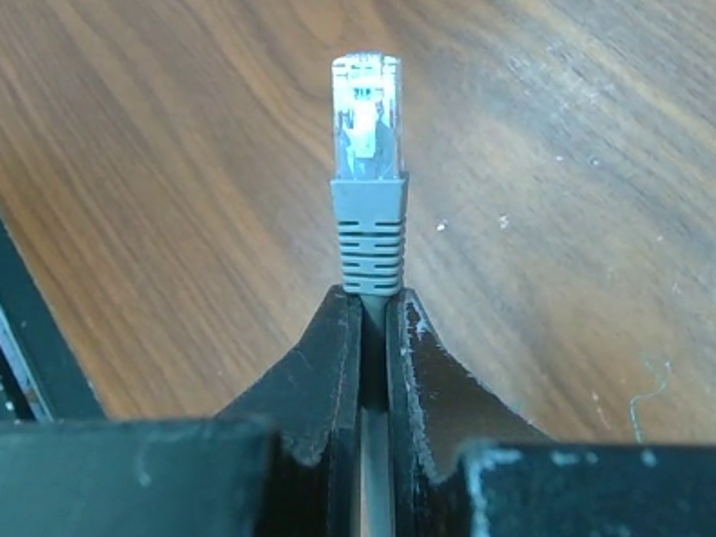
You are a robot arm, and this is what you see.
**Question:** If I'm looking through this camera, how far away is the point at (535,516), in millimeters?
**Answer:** ~33 mm

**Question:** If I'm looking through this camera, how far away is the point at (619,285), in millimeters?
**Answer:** ~225 mm

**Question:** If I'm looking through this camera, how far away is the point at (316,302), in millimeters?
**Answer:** ~267 mm

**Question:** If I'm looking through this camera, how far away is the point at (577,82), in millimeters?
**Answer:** ~238 mm

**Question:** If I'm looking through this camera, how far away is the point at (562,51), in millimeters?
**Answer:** ~241 mm

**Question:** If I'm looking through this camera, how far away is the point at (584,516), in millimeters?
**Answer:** ~33 mm

